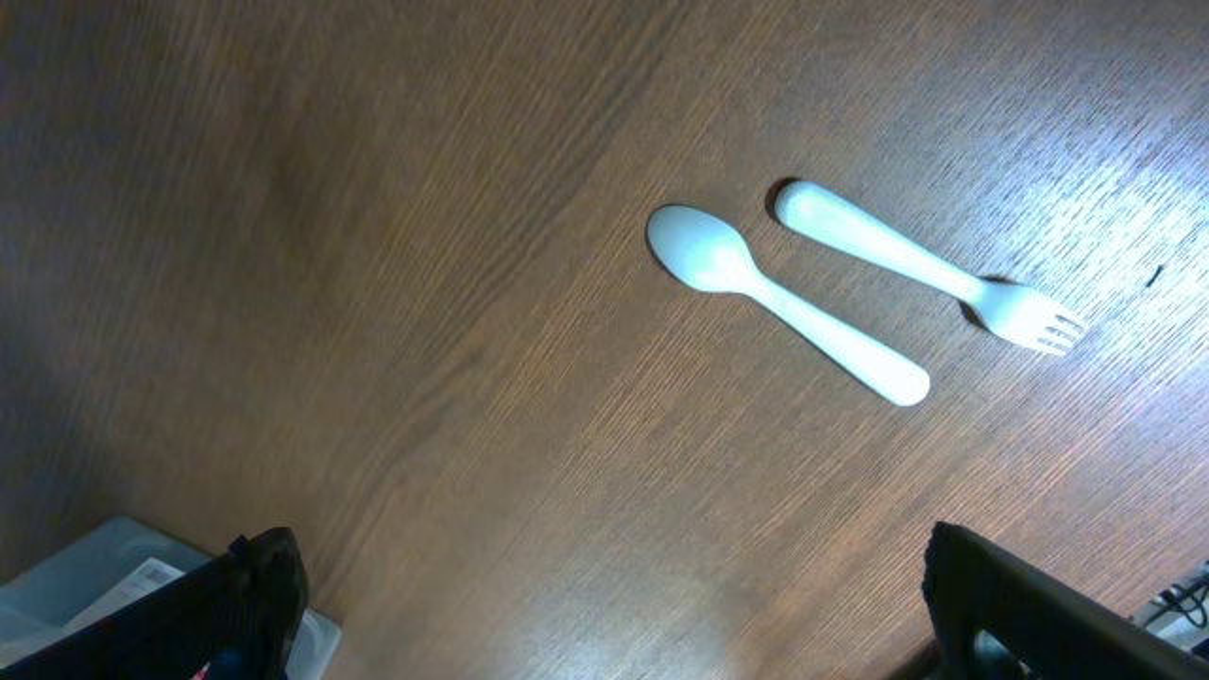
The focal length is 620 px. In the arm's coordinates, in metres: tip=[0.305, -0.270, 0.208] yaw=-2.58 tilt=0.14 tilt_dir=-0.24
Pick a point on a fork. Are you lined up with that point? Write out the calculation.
Fork: pixel (1026, 318)
Going straight down, the gripper lands at: (645, 267)
Gap right in the image ≈ 0.174 m
Gap up in the image ≈ -0.018 m
Image right, in the arm's axes = (cos(yaw), sin(yaw)) = (cos(-2.58), sin(-2.58)) = (-0.846, -0.533)
Image up, in the arm's axes = (-sin(yaw), cos(yaw)) = (0.533, -0.846)
Move = gap right × image right + gap up × image up = 0.174 × (-0.846, -0.533) + (-0.018) × (0.533, -0.846) = (-0.157, -0.078) m
Goal = tip + move = (0.305, -0.270) + (-0.157, -0.078) = (0.148, -0.348) m
Length of the move = √((-0.157)² + (-0.078)²) = 0.175 m
Lined up (within 0.02 m)? 0.175 ≥ 0.02, so no
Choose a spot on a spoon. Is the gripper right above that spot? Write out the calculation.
Spoon: pixel (699, 246)
Going straight down, the gripper lands at: (645, 267)
Gap right in the image ≈ 0.025 m
Gap up in the image ≈ 0.013 m
Image right, in the arm's axes = (cos(yaw), sin(yaw)) = (cos(-2.58), sin(-2.58)) = (-0.846, -0.533)
Image up, in the arm's axes = (-sin(yaw), cos(yaw)) = (0.533, -0.846)
Move = gap right × image right + gap up × image up = 0.025 × (-0.846, -0.533) + 0.013 × (0.533, -0.846) = (-0.014, -0.024) m
Goal = tip + move = (0.305, -0.270) + (-0.014, -0.024) = (0.291, -0.294) m
Length of the move = √((-0.014)² + (-0.024)²) = 0.028 m
Lined up (within 0.02 m)? 0.028 ≥ 0.02, so no
